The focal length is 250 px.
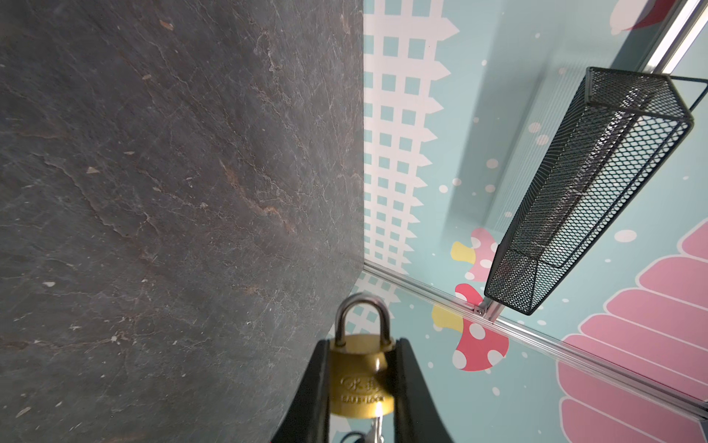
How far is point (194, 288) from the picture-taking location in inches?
10.69

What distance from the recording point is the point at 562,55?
0.377 m

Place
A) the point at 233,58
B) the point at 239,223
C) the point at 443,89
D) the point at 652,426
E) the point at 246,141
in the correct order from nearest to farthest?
the point at 233,58
the point at 246,141
the point at 239,223
the point at 443,89
the point at 652,426

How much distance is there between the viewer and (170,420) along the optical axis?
0.292 metres

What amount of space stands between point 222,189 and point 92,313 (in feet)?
0.450

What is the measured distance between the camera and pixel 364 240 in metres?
0.800

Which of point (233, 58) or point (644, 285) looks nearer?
point (233, 58)

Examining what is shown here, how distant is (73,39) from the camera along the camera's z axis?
0.147m

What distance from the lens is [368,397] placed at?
68 mm

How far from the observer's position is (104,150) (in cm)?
17.3

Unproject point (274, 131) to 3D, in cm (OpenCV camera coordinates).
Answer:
(-10.6, -9.7, 31.2)

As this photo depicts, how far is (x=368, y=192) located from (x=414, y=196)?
136mm

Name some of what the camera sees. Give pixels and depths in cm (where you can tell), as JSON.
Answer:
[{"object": "key", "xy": [377, 423], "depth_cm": 6.0}, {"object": "shackle", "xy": [361, 310]}, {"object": "brass padlock", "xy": [361, 377], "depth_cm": 7.5}]

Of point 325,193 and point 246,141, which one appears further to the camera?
point 325,193

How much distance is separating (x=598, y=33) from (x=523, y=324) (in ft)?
2.327

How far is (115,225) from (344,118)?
1.179 ft

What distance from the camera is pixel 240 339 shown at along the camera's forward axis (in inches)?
14.46

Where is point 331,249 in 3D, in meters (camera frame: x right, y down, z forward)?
(-0.062, 0.076, 0.578)
